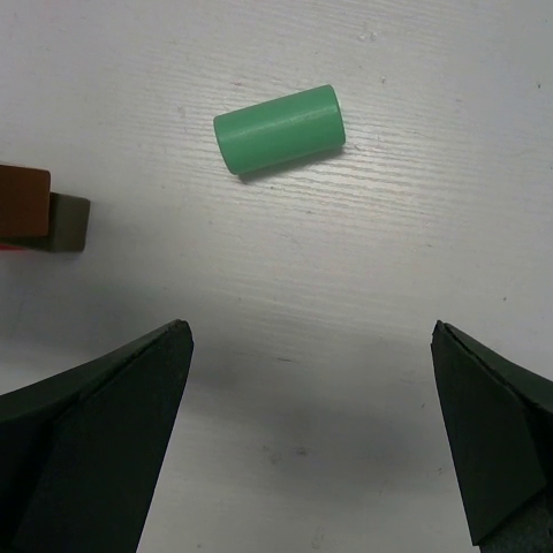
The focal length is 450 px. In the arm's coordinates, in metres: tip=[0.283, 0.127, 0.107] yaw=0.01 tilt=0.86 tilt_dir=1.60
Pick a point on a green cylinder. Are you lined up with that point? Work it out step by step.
Green cylinder: at (297, 126)
Spot straight below the gripper: (321, 309)
Gap right in the image ~ -0.011 m
Gap up in the image ~ 0.088 m
Image right, in the arm's axes = (cos(yaw), sin(yaw)) = (cos(0.01), sin(0.01)) = (1.000, 0.010)
Image up, in the arm's axes = (-sin(yaw), cos(yaw)) = (-0.010, 1.000)
Move = gap right * image right + gap up * image up = -0.011 * (1.000, 0.010) + 0.088 * (-0.010, 1.000) = (-0.012, 0.088) m
Target = tip + move = (0.283, 0.127) + (-0.012, 0.088) = (0.271, 0.215) m
Length of the move = sqrt((-0.012)**2 + 0.088**2) = 0.089 m
Lined up (within 0.02 m)? 0.089 >= 0.02, so no
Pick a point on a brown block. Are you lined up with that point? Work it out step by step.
Brown block: at (5, 198)
Spot straight below the gripper: (321, 309)
Gap right in the image ~ -0.137 m
Gap up in the image ~ 0.050 m
Image right, in the arm's axes = (cos(yaw), sin(yaw)) = (cos(0.01), sin(0.01)) = (1.000, 0.010)
Image up, in the arm's axes = (-sin(yaw), cos(yaw)) = (-0.010, 1.000)
Move = gap right * image right + gap up * image up = -0.137 * (1.000, 0.010) + 0.050 * (-0.010, 1.000) = (-0.138, 0.049) m
Target = tip + move = (0.283, 0.127) + (-0.138, 0.049) = (0.145, 0.176) m
Length of the move = sqrt((-0.138)**2 + 0.049**2) = 0.146 m
Lined up (within 0.02 m)? 0.146 >= 0.02, so no
